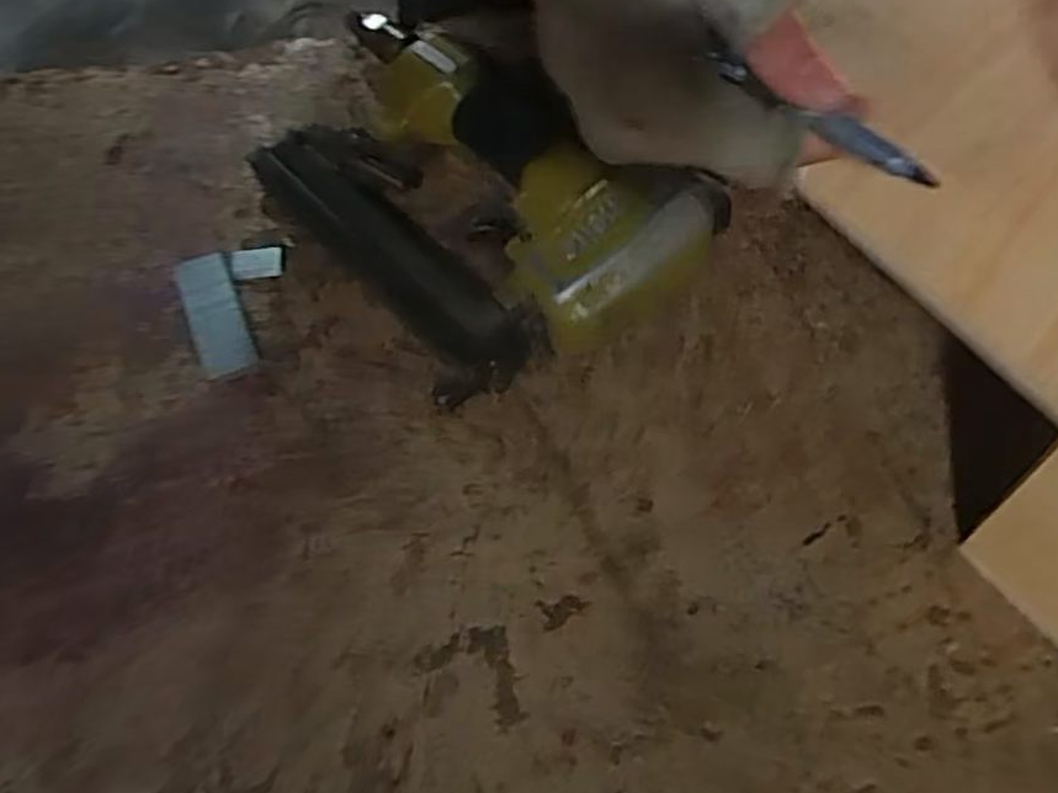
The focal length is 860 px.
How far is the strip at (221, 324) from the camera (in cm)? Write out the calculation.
Edge pixels: (197, 257), (234, 376)
Physical size ≈ 6.1 cm
Size in the image = √((234 - 197)² + (376 - 257)²) = 125 px
Depth = focal length · physical size / size in the image = 860 · 6.1 / 125 = 42.0 cm
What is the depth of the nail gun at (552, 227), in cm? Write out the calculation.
Edge pixels: (348, 15), (703, 259)
Physical size ≈ 22.1 cm
Size in the image = √((703 - 348)² + (259 - 15)²) = 431 px
Depth = focal length · physical size / size in the image = 860 · 22.1 / 431 = 44.1 cm
